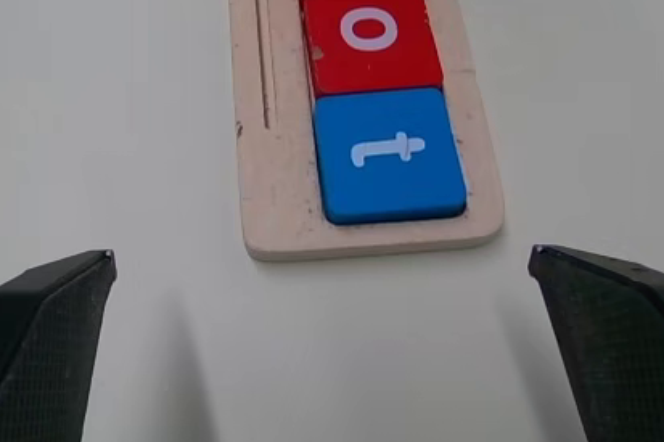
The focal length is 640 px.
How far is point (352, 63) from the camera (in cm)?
15.2
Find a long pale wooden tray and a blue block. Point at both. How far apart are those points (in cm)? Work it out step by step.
Long pale wooden tray: at (286, 225), depth ≈ 14.6 cm
Blue block: at (386, 145), depth ≈ 14.4 cm
Offset in the image plane ≈ 2.9 cm
Depth offset = 14.6 - 14.4 = 0.2 cm
Straight-line distance = √(offset in the image plane² + depth offset²) = √(2.9² + 0.2²) = 2.9 cm
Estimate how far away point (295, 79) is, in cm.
15.9
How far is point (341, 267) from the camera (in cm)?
14.6
